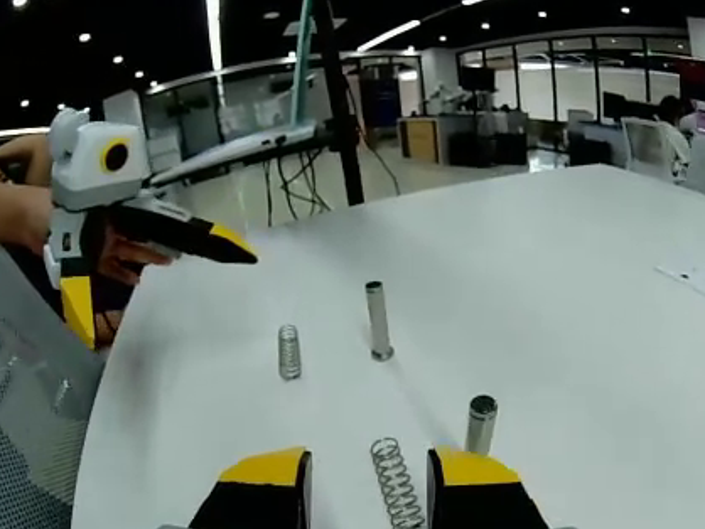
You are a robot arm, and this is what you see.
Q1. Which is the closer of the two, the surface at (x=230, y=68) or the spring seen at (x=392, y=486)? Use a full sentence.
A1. Of the surface at (x=230, y=68) and the spring seen at (x=392, y=486), the one in front from the camera's view is the spring seen at (x=392, y=486).

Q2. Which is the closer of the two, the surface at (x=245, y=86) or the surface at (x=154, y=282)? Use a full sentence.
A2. Of the surface at (x=245, y=86) and the surface at (x=154, y=282), the one in front from the camera's view is the surface at (x=154, y=282).

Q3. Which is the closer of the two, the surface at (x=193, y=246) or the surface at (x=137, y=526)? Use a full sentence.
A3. Of the surface at (x=193, y=246) and the surface at (x=137, y=526), the one in front from the camera's view is the surface at (x=137, y=526).

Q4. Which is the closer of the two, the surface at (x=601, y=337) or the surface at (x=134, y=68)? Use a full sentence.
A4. Of the surface at (x=601, y=337) and the surface at (x=134, y=68), the one in front from the camera's view is the surface at (x=601, y=337).

